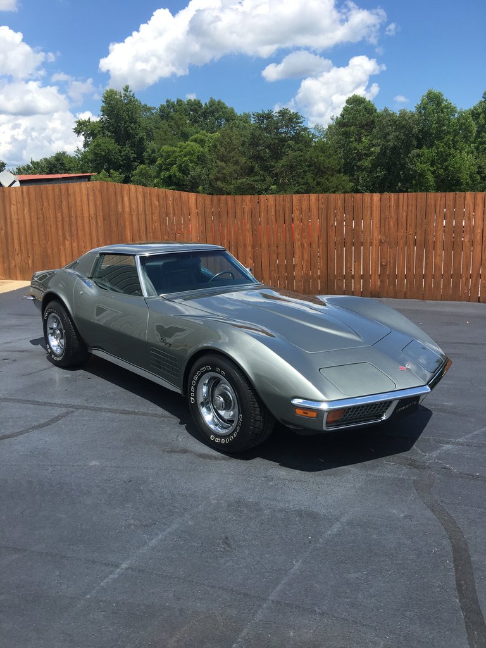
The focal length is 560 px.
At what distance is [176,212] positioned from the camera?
41.4ft

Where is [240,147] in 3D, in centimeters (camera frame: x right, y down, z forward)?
(-31, -1926, 6062)

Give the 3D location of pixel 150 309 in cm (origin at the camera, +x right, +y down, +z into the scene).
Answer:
(-79, -12, 472)

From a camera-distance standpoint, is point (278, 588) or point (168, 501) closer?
point (278, 588)

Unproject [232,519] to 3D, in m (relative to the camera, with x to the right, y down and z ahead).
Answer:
(-0.06, 1.10, 3.13)

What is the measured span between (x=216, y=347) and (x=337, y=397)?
930 millimetres

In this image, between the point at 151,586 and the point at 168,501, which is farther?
the point at 168,501

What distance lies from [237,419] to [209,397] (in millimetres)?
378

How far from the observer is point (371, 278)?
11.3m

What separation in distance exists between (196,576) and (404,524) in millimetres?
1186

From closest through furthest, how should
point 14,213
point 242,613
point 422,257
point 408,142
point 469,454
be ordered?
point 242,613 → point 469,454 → point 422,257 → point 14,213 → point 408,142

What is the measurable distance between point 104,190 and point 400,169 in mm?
47845

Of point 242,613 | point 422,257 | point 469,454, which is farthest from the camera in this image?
point 422,257

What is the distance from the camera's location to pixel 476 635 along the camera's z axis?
7.34 feet

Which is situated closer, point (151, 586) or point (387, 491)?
point (151, 586)

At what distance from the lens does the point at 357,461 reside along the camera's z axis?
12.7 feet

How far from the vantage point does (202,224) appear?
12.6 metres

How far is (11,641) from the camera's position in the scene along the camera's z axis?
2238 mm

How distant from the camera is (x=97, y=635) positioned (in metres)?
2.27

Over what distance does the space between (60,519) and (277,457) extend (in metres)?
1.52

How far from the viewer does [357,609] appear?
239 cm

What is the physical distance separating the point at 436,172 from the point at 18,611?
5595cm

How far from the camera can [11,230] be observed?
1355 cm
